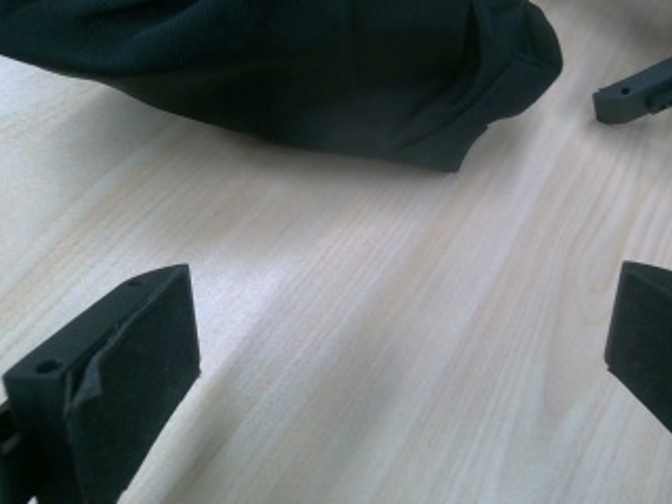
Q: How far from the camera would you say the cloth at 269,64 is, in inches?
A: 4.4 inches
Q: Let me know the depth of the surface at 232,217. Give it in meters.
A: 0.151 meters
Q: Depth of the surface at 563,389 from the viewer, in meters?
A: 0.147 meters
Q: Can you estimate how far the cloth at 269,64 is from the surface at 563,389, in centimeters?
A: 13.4 centimeters
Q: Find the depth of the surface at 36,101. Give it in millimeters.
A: 155 millimeters
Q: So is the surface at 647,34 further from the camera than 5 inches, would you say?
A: yes
